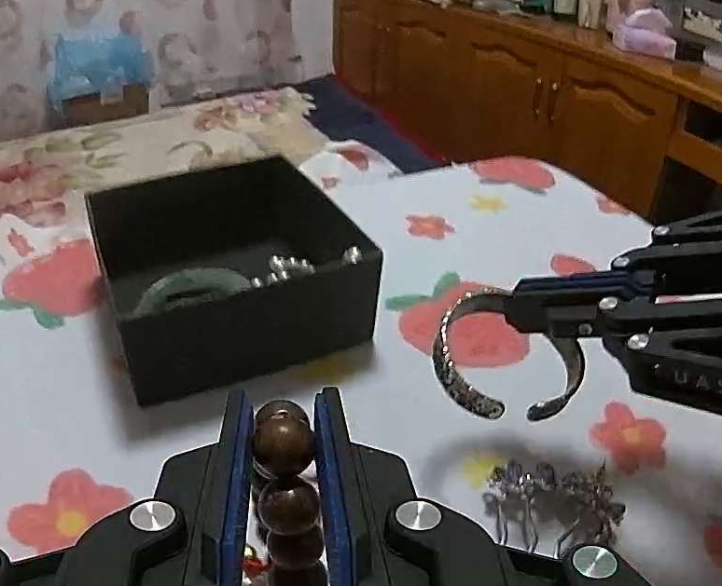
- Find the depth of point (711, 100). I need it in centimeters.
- 106.3 centimeters
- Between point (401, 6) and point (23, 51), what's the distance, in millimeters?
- 1360 millimeters
